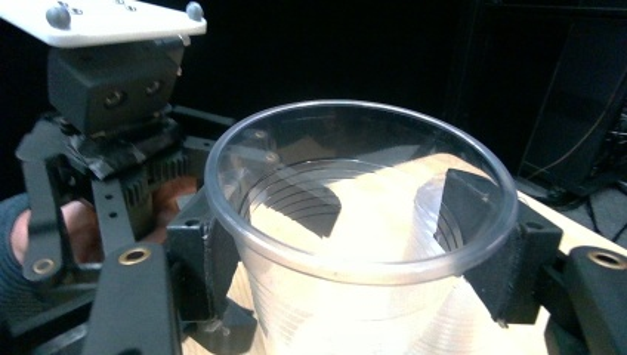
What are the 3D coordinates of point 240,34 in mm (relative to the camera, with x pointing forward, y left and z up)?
(786, 178, 349)

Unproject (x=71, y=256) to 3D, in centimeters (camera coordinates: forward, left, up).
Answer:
(10.8, 8.2, -2.7)

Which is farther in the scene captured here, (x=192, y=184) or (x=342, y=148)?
(x=192, y=184)

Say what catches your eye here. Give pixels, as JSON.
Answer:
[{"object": "clear cup", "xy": [355, 222]}]

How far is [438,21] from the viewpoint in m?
1.15

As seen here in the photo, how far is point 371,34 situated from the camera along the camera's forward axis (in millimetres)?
1011

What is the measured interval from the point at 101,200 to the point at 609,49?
4.911 ft

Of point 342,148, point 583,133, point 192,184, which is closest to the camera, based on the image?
point 342,148

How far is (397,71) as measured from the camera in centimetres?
114.2

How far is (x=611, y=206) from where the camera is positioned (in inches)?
54.22

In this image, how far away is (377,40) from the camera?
1.03 meters

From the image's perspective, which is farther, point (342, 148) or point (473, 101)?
point (473, 101)

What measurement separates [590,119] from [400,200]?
146.9 cm

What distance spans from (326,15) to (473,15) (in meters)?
0.63

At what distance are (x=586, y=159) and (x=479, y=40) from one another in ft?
2.04

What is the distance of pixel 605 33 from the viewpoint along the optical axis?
1059mm

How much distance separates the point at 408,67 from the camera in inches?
45.90

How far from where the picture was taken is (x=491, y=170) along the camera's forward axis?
3.08 inches
